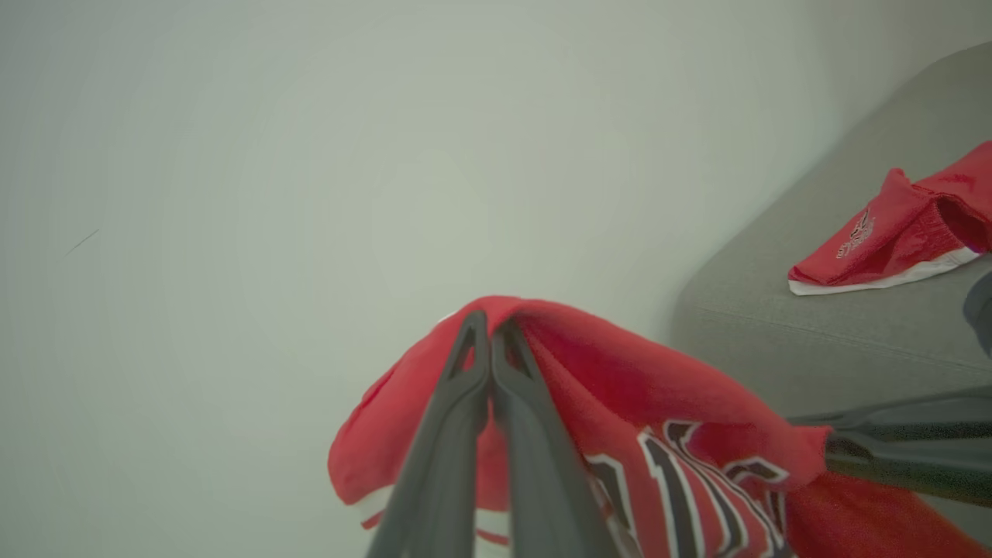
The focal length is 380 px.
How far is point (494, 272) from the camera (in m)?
0.556
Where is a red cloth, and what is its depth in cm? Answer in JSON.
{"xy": [917, 233], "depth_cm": 35.9}
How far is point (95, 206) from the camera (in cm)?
36.1
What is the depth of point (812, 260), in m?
0.456
